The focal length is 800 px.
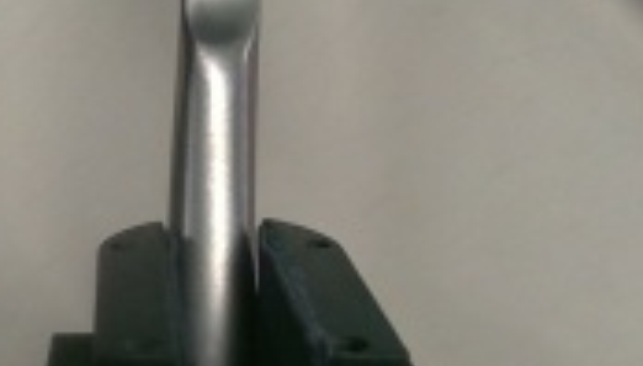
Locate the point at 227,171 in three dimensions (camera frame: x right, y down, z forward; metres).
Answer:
(-0.013, -0.001, 0.109)

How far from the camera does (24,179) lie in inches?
6.12

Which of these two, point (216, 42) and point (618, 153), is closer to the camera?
point (216, 42)

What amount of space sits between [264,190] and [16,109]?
55mm

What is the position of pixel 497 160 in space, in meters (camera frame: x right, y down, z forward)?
(0.033, -0.004, 0.172)

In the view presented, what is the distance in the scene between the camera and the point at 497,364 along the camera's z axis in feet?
0.514

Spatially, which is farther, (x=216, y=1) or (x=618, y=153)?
(x=618, y=153)

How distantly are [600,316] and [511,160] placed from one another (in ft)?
0.111

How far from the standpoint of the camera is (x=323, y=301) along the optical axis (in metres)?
0.088

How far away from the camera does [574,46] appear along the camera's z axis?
0.185 metres

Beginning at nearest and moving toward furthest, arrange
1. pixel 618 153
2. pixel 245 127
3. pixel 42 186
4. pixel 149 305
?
pixel 149 305 → pixel 245 127 → pixel 42 186 → pixel 618 153

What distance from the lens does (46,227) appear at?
0.153 m

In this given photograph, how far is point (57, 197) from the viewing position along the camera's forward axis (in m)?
0.155

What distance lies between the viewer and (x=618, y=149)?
177mm

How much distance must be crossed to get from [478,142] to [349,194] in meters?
0.029

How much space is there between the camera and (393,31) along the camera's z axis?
0.593ft

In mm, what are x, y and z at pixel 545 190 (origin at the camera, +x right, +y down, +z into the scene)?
(42, 2, 171)

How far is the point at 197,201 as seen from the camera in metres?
0.106

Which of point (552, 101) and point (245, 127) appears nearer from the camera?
point (245, 127)

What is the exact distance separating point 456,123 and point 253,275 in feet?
0.263

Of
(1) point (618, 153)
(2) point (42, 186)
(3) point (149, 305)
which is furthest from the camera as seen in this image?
(1) point (618, 153)

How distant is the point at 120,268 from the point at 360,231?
0.077 m
